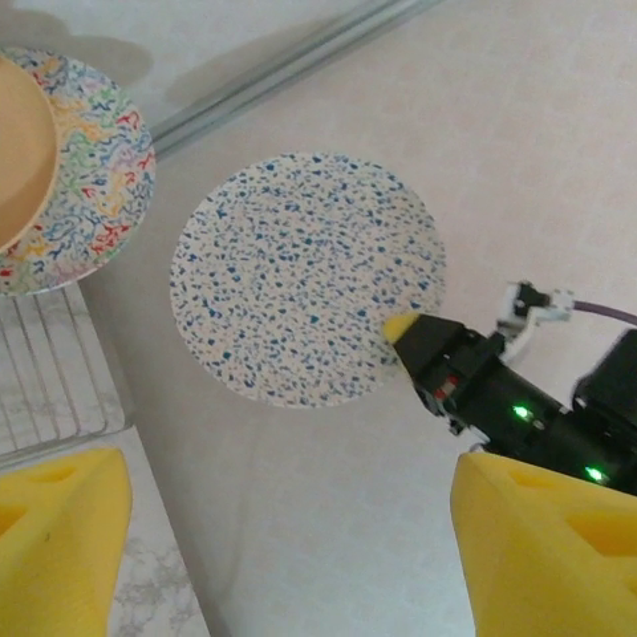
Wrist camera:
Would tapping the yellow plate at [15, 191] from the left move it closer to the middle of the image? Yes
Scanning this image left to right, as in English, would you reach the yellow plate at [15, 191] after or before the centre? Before
